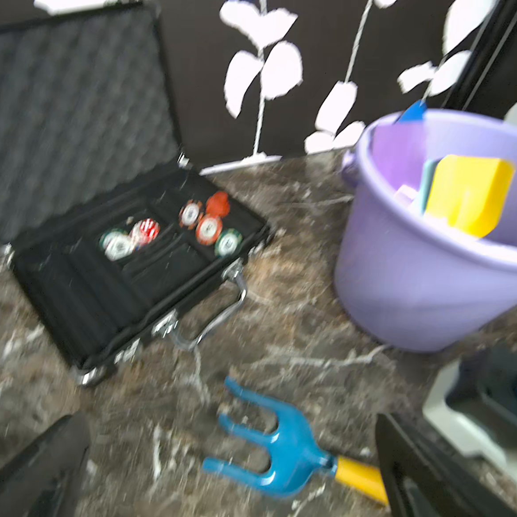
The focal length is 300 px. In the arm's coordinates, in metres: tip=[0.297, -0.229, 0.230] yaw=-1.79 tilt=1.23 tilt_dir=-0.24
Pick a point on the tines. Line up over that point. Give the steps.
Tines: at (226, 466)
Spot straight below the gripper: (219, 509)
Error right in the image ≈ 0.005 m
Error up in the image ≈ 0.028 m
Image right, in the arm's axes = (cos(yaw), sin(yaw)) = (cos(-1.79), sin(-1.79)) = (-0.217, -0.976)
Image up, in the arm's axes = (-sin(yaw), cos(yaw)) = (0.976, -0.217)
Move = error right × image right + error up × image up = 0.005 × (-0.217, -0.976) + 0.028 × (0.976, -0.217) = (0.026, -0.011) m
Goal = tip + move = (0.297, -0.229) + (0.026, -0.011) = (0.323, -0.240) m
Distance to move = √(0.026² + (-0.011)²) = 0.028 m
Lined up already (within 0.02 m)? 0.028 ≥ 0.02, so no
